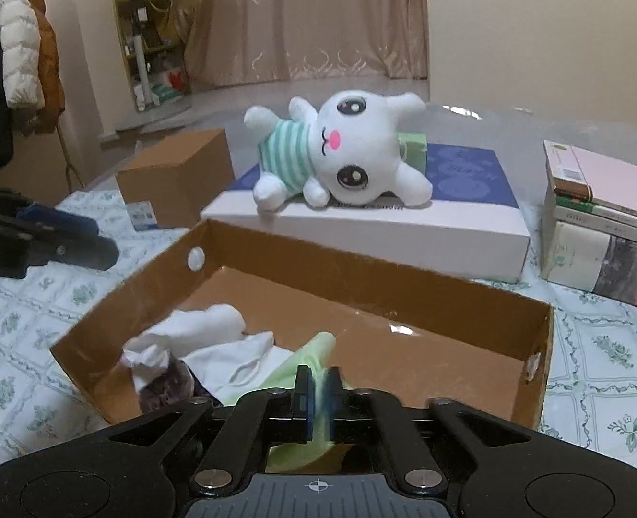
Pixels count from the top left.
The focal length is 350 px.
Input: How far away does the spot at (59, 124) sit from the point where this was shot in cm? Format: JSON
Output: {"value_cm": 119.3}
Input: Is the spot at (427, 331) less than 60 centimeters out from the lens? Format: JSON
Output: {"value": true}
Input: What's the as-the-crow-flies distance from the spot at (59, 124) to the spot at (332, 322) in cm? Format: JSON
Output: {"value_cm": 159.5}
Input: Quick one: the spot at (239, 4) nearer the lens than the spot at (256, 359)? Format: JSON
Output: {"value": false}
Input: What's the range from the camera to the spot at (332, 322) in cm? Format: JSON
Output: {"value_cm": 29.8}
